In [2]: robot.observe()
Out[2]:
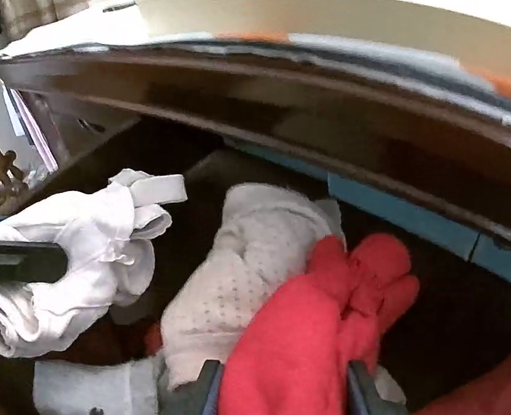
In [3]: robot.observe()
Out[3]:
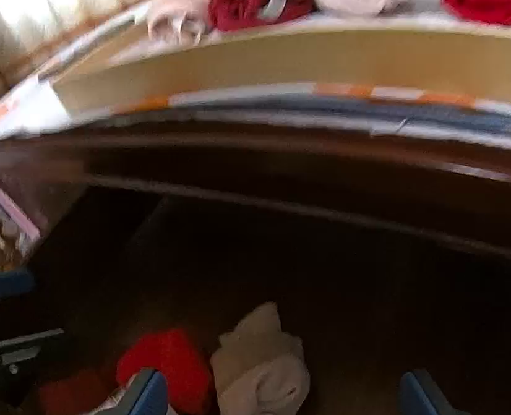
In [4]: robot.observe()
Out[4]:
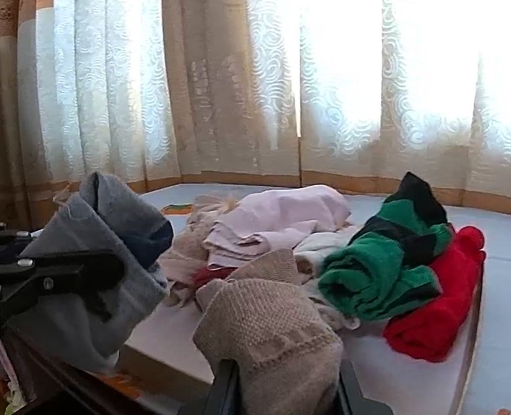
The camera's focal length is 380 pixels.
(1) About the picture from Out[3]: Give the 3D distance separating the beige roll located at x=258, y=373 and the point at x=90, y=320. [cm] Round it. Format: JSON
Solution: {"estimate_cm": 19}
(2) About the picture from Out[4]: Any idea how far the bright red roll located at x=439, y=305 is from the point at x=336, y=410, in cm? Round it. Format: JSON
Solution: {"estimate_cm": 14}
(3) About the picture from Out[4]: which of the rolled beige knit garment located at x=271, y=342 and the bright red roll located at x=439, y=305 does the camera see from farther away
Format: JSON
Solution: {"estimate": "bright red roll"}
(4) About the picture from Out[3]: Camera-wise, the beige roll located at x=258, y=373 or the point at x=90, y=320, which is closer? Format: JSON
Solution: {"estimate": "beige roll located at x=258, y=373"}
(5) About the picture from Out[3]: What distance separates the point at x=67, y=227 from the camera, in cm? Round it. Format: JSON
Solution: {"estimate_cm": 29}
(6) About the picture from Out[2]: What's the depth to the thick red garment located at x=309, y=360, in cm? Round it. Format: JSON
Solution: {"estimate_cm": 9}
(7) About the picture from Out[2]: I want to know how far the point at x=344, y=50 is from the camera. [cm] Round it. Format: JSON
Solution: {"estimate_cm": 14}
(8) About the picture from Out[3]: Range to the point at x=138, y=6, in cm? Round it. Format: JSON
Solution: {"estimate_cm": 62}
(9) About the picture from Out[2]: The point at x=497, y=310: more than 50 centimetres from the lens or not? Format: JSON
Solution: {"estimate": false}
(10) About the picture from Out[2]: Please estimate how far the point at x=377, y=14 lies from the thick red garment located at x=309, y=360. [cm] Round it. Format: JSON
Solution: {"estimate_cm": 13}
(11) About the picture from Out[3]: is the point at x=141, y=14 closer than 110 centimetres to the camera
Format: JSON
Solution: {"estimate": true}
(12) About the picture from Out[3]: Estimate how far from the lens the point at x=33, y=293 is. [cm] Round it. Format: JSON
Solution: {"estimate_cm": 26}
